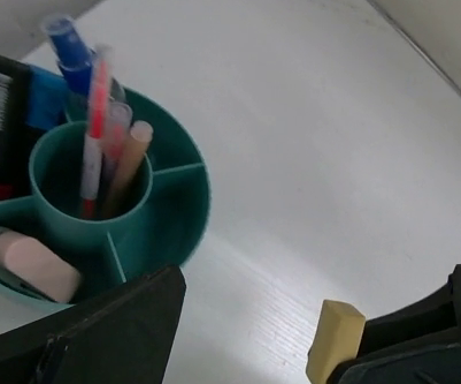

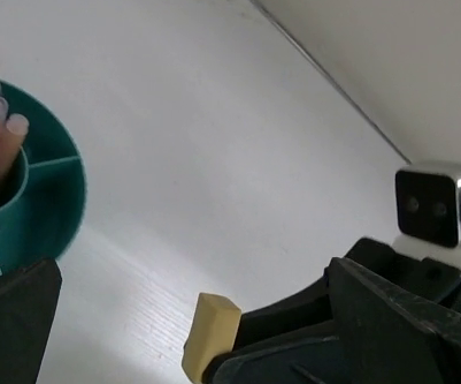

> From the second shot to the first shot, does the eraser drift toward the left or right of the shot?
right
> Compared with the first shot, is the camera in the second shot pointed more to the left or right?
right
